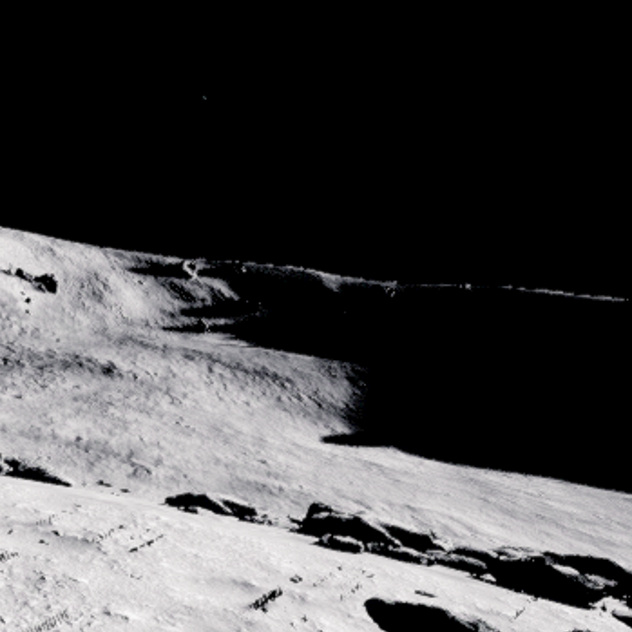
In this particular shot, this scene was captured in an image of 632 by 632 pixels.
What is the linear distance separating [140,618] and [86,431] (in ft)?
135

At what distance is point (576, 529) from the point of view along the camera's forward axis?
35331mm

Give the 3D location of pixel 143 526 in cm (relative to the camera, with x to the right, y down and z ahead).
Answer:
(-157, 196, 520)

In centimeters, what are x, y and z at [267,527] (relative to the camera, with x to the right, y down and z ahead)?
(-70, 312, 810)

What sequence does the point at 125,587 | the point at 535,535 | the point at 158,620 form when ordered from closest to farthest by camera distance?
the point at 158,620 → the point at 125,587 → the point at 535,535

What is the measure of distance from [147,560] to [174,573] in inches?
11.8

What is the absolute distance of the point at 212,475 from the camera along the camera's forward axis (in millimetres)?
34375

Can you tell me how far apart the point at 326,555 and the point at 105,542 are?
6.96 feet

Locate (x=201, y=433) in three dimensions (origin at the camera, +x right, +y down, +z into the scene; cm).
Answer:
(-918, 995, 4682)

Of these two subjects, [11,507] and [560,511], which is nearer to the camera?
[11,507]

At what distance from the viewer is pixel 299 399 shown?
73.3m

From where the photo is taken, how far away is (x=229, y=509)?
9.47 meters

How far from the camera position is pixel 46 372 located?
60242 mm

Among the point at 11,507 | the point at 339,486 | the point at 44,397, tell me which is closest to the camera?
the point at 11,507

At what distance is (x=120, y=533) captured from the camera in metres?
4.79

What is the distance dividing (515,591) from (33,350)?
2893 inches

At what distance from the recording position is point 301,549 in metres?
5.49

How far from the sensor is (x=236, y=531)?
589 centimetres

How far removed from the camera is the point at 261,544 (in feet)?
17.7

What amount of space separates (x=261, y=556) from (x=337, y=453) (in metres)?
49.3

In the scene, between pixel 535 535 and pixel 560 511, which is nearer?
pixel 535 535

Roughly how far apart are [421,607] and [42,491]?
4.40 metres

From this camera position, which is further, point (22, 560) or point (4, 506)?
point (4, 506)
